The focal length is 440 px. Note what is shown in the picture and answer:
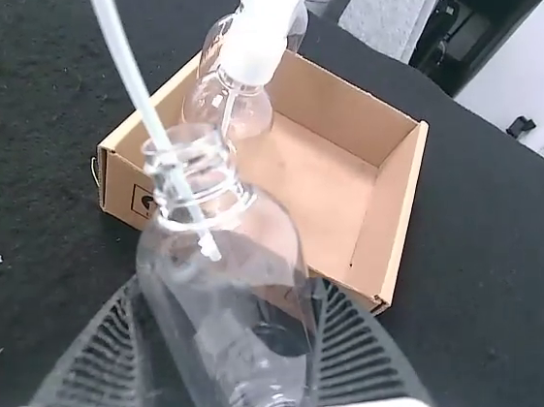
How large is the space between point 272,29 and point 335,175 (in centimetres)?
15.6

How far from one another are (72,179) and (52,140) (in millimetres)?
30

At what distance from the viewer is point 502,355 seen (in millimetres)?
266

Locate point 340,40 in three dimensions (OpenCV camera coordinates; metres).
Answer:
(0.063, -0.149, 0.408)

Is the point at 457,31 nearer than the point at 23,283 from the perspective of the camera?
No

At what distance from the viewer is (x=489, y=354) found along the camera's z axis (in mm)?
263

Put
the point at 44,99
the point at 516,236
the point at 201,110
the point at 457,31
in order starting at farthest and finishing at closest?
1. the point at 457,31
2. the point at 516,236
3. the point at 44,99
4. the point at 201,110

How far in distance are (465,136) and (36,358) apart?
0.356 m

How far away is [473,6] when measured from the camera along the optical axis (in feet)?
3.367

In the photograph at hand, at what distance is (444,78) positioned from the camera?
1150 mm

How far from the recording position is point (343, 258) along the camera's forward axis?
26.8 cm

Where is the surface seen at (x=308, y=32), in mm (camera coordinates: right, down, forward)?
(33, -153, 398)

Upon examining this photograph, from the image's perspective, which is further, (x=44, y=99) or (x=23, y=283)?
(x=44, y=99)

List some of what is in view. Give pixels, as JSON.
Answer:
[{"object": "clear bottle", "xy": [212, 225]}, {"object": "thin dip tube", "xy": [144, 109]}]

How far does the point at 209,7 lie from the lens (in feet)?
1.213

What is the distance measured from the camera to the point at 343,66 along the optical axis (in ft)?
1.269

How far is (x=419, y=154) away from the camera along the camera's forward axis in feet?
0.896

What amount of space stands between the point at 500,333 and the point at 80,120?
28.7cm
